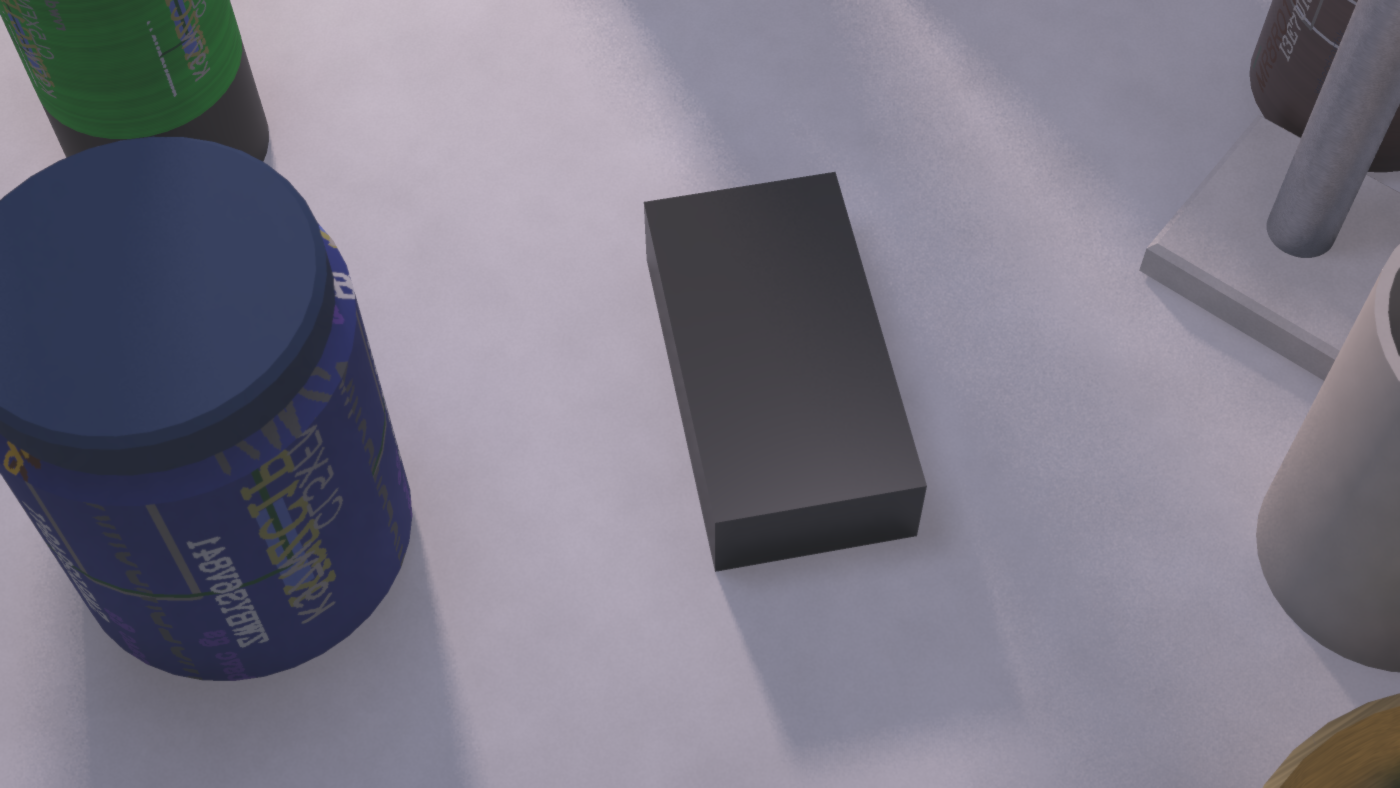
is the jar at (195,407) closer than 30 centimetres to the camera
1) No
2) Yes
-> 1
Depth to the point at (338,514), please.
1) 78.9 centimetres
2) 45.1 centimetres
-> 2
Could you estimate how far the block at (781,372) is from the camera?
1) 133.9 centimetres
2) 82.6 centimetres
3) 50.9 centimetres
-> 3
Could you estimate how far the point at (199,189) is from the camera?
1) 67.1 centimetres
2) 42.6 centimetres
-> 2
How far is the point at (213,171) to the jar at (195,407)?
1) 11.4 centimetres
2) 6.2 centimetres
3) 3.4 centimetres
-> 2
